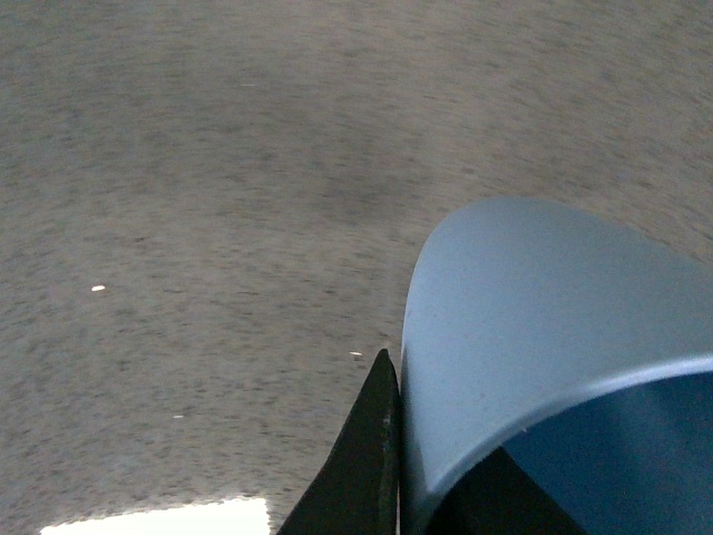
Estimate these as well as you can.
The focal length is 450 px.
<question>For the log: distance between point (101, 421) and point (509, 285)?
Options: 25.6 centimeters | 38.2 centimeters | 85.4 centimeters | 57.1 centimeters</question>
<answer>25.6 centimeters</answer>
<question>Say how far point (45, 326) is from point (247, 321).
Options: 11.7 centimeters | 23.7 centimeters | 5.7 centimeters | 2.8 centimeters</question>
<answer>11.7 centimeters</answer>
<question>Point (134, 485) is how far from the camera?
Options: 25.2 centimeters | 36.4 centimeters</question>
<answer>25.2 centimeters</answer>
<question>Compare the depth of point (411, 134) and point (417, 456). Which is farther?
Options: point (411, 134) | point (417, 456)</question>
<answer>point (411, 134)</answer>
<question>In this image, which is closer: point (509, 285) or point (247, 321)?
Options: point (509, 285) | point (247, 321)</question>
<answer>point (509, 285)</answer>
